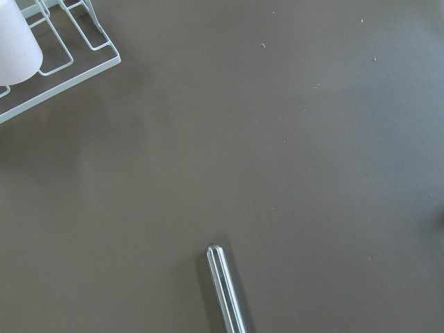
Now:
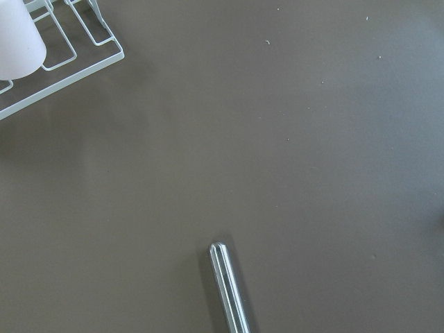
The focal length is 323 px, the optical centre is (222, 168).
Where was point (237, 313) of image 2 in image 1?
[234, 316]
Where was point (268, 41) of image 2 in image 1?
[263, 45]
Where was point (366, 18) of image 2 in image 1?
[361, 20]
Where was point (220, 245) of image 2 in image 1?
[217, 248]
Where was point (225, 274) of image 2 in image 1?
[222, 277]
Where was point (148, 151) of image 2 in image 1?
[144, 155]
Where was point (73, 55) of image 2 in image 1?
[70, 60]
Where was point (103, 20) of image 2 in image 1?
[99, 25]
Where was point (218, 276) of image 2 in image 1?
[215, 279]
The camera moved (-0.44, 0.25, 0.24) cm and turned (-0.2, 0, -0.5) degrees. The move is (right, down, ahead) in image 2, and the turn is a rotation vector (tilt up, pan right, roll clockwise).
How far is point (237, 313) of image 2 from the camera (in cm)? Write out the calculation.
In image 1: (234, 316)
Lens distortion: small
With the camera's turn undone = (234, 316) rotated by (0.2, 0, 0.5) degrees = (233, 315)
Shift in x = 233 - 237 = -4 px, too small to triangulate
Depth by eye ≈ 36.9 cm
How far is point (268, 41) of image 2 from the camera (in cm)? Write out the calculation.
In image 1: (263, 45)
Lens distortion: small
With the camera's turn undone = (263, 45) rotated by (0.2, 0, 0.5) degrees = (264, 44)
Shift in x = 264 - 268 = -4 px, too small to triangulate
Depth by eye ≈ 48.1 cm
